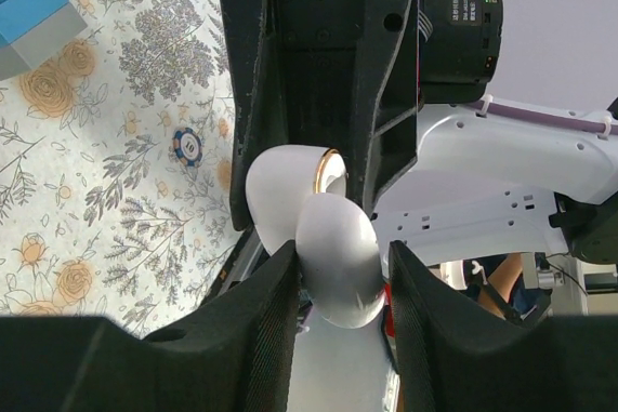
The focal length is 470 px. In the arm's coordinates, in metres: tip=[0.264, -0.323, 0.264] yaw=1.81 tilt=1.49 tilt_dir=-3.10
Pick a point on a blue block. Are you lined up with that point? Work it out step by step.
Blue block: pixel (17, 8)
Going straight down, the gripper lands: left of the image
Gap right in the image ≈ -0.019 m, after correcting for the viewing angle (in raw pixels, the point is right of the landing spot)
Gap up in the image ≈ 0.179 m
Image right, in the arm's axes = (cos(yaw), sin(yaw)) = (cos(1.81), sin(1.81)) = (-0.237, 0.972)
Image up, in the arm's axes = (-sin(yaw), cos(yaw)) = (-0.972, -0.237)
Move = gap right · image right + gap up · image up = -0.019 · (-0.237, 0.972) + 0.179 · (-0.972, -0.237) = (-0.169, -0.061) m
Target = tip + move = (0.264, -0.323) + (-0.169, -0.061) = (0.095, -0.384) m
Distance to move = √((-0.169)² + (-0.061)²) = 0.180 m
Lined up (within 0.02 m)? 0.180 ≥ 0.02, so no
